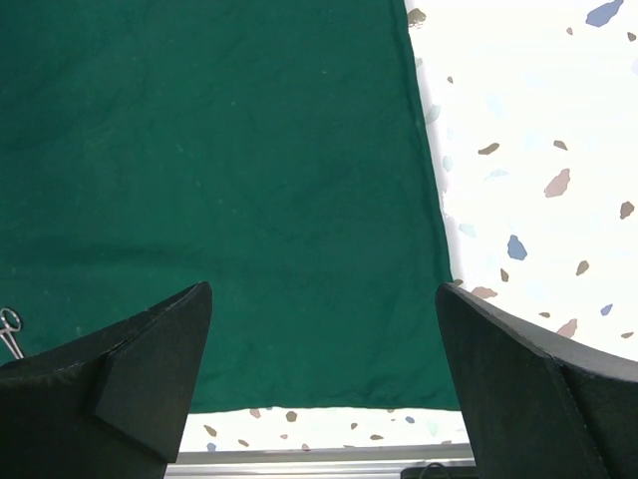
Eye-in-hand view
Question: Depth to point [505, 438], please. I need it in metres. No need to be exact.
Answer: 0.09 m.

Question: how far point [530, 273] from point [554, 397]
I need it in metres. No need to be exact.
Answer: 0.25 m.

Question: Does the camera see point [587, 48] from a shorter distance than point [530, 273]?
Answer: Yes.

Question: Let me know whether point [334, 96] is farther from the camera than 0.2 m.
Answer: Yes.

